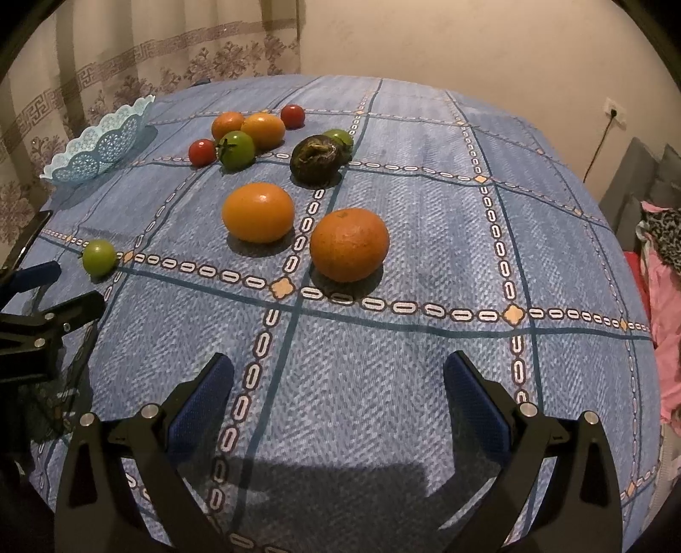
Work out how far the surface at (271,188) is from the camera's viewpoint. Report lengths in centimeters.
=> 13.8 cm
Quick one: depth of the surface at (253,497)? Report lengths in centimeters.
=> 7.5 cm
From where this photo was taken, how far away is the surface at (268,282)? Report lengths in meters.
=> 0.138 m
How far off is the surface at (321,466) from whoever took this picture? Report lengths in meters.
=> 0.086 m
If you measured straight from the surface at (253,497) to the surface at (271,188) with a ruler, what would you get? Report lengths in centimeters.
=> 15.4 cm
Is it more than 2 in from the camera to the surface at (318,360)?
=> yes
